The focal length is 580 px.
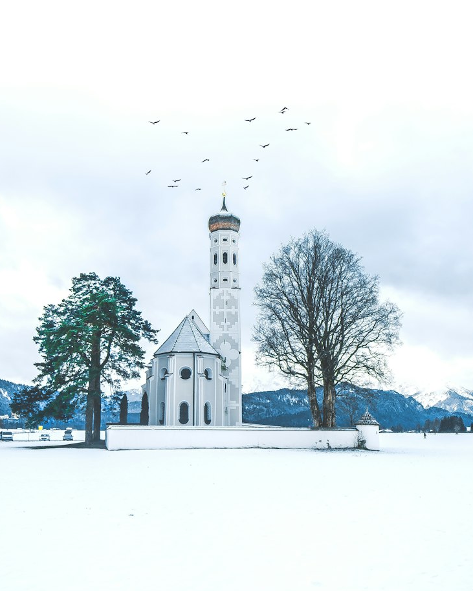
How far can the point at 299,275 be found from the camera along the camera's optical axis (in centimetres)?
4273

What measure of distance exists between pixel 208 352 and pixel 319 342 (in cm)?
1469

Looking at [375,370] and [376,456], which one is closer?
[376,456]

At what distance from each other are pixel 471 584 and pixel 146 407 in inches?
1988

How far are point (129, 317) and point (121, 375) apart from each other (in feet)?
14.6

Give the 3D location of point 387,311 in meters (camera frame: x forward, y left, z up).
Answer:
(41.48, -10.66, -1.16)

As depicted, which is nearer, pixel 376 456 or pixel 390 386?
pixel 376 456

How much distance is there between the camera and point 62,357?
133 feet

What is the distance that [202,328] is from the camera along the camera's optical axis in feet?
209

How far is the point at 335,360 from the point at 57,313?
21656mm

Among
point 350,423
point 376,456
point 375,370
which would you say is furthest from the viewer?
point 350,423

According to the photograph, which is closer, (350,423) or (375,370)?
(375,370)

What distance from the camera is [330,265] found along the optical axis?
4239 cm

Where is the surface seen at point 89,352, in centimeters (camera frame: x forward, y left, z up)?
(4288, 1103, -431)

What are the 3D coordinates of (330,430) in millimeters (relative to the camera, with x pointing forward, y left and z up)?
(40010, -6383, -9195)

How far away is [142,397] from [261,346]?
2071 cm

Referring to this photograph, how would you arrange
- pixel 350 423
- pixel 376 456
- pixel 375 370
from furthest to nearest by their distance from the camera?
pixel 350 423 → pixel 375 370 → pixel 376 456

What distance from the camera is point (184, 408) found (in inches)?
2041

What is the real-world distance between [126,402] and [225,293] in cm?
1801

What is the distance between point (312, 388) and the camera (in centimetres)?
4109

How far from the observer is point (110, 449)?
3711 cm

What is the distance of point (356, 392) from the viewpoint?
137 feet

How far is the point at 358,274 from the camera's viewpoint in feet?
139
